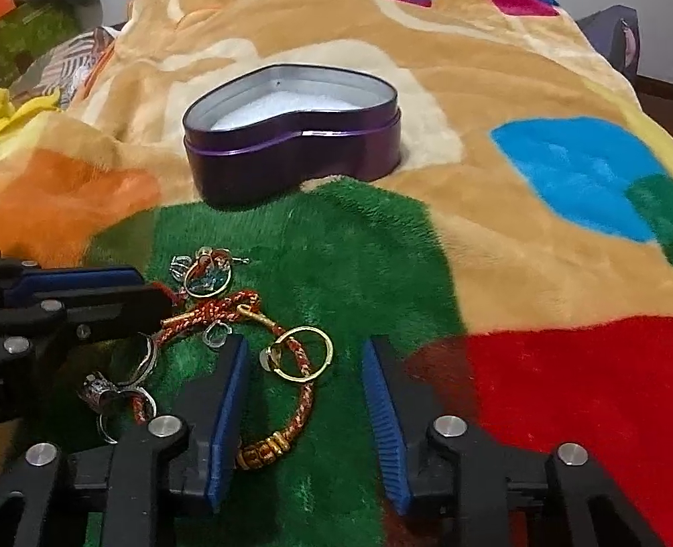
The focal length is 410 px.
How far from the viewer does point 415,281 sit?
137 mm

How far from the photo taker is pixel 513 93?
221mm

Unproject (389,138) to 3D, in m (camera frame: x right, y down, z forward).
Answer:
(0.024, -0.058, 0.172)

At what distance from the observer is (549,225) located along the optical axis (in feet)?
0.480

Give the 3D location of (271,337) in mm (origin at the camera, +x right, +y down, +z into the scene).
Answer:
(-21, 21, 130)

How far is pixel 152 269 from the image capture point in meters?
0.157

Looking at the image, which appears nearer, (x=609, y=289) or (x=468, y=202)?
(x=609, y=289)

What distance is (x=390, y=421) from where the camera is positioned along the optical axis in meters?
0.087

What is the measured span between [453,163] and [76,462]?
182 mm

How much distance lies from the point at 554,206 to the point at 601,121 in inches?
4.02

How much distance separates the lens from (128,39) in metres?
0.507

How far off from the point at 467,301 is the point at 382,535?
7.5 cm

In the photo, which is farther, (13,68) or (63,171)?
(13,68)

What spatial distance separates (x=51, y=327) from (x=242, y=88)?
0.537ft

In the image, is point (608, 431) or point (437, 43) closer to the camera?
point (608, 431)

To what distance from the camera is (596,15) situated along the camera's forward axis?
0.975 metres

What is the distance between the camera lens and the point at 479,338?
0.120 m
